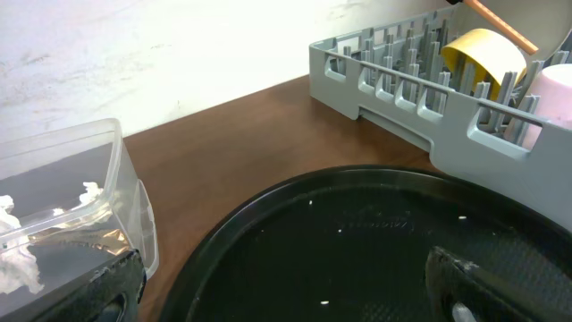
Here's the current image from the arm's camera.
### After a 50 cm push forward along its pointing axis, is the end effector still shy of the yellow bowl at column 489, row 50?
no

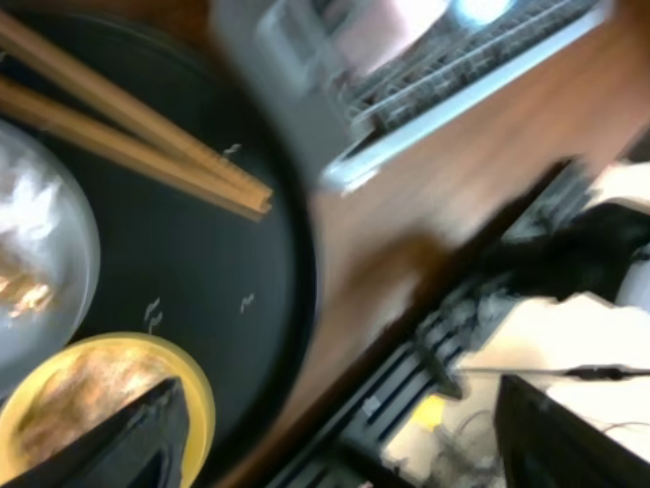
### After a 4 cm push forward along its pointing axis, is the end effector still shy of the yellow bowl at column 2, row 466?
yes

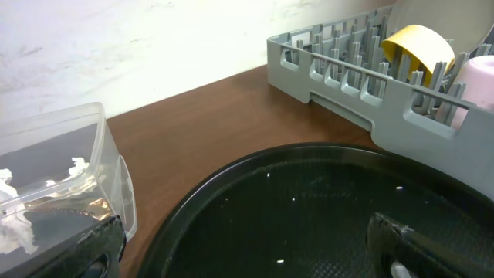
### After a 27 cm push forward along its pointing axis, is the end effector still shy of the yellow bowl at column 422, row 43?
yes

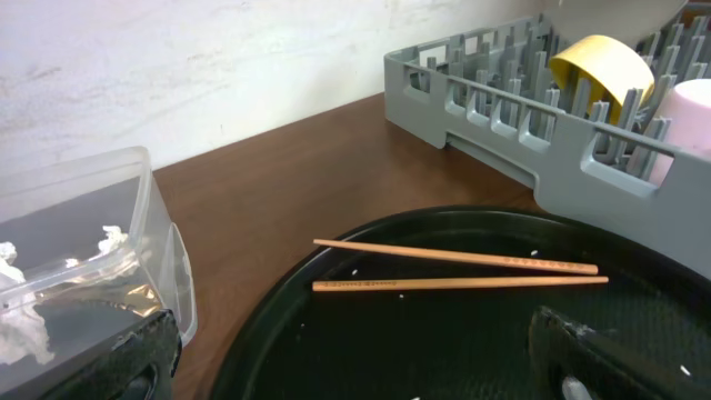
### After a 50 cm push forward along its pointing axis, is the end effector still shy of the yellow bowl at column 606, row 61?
no

